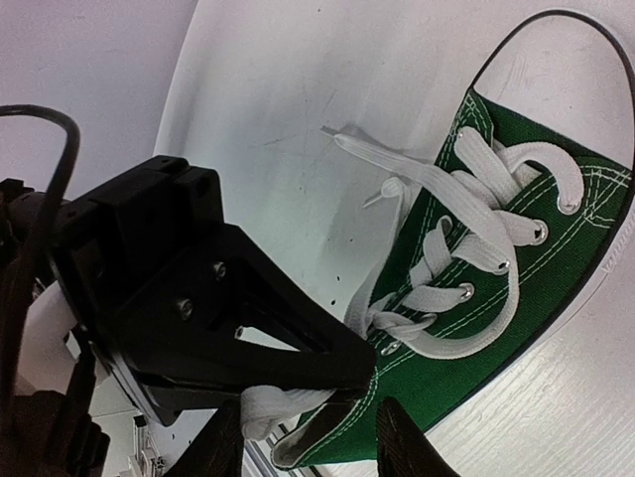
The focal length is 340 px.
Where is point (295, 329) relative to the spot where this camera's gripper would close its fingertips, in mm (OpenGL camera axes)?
(-7, 21, -19)

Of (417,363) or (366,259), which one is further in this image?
(366,259)

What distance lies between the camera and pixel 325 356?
0.097 meters

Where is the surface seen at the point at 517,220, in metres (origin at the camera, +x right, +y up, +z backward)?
(0.070, 0.007, -0.101)

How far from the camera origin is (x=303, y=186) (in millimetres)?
256

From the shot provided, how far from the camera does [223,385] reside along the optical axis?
0.318 ft

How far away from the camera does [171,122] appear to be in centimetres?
48.4

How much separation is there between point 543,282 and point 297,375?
9.4cm

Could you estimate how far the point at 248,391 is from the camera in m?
0.090

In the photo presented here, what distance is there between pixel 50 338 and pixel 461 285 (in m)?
0.145

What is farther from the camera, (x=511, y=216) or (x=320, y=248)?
(x=320, y=248)

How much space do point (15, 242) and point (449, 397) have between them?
21.8 centimetres

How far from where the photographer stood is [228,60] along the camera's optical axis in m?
0.348

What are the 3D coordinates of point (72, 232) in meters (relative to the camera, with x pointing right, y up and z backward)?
(-0.071, 0.002, -0.085)

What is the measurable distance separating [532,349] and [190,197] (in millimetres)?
152

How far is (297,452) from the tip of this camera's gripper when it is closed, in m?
0.089

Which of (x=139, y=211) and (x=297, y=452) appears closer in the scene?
(x=139, y=211)

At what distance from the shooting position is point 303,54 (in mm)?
253

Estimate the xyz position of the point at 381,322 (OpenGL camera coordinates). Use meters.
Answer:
(0.027, -0.031, -0.125)

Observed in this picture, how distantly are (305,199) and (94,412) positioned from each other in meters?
1.816

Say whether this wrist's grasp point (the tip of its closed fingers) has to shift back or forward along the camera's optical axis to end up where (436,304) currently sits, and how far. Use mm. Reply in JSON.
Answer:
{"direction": "forward", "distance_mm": 21}

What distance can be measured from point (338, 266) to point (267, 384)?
14.3cm

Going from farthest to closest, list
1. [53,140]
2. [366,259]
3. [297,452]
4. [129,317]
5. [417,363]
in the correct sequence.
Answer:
1. [53,140]
2. [366,259]
3. [297,452]
4. [417,363]
5. [129,317]

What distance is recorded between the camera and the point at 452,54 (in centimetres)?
16.0

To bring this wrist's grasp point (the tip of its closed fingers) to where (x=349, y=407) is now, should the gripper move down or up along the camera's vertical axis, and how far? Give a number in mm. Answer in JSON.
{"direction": "down", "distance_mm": 30}

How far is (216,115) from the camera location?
1.190 ft

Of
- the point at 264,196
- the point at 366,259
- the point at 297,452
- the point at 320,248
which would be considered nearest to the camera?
the point at 297,452
